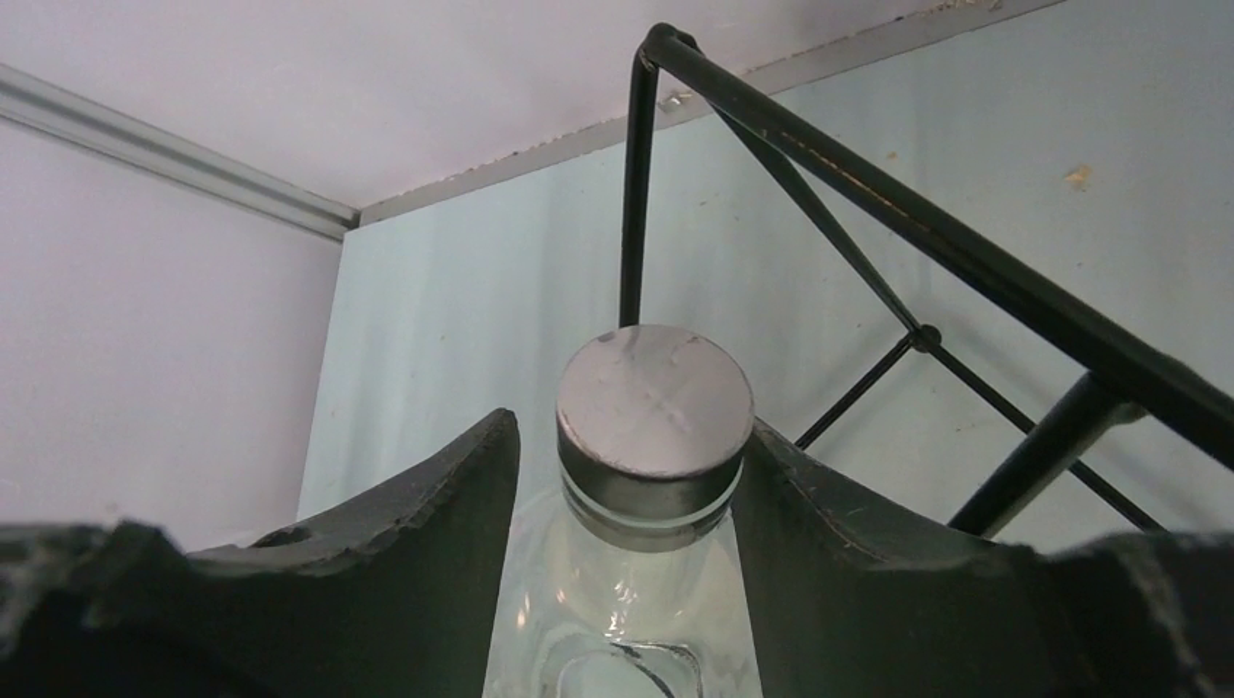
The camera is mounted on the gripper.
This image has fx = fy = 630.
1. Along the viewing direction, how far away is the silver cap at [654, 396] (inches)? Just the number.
4.0
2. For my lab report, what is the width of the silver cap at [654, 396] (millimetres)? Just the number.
30
